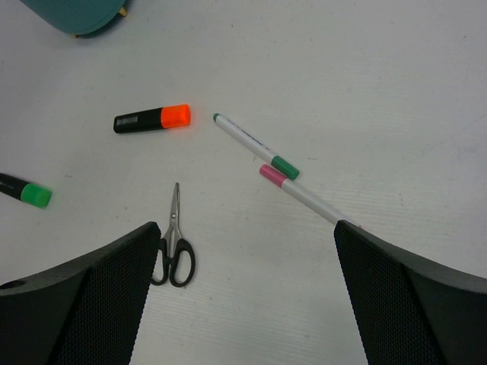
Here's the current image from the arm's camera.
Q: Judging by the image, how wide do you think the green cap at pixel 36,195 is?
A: 1.0 in
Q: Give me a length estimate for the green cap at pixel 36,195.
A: 1.4 in
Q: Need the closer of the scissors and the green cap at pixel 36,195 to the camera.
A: the scissors
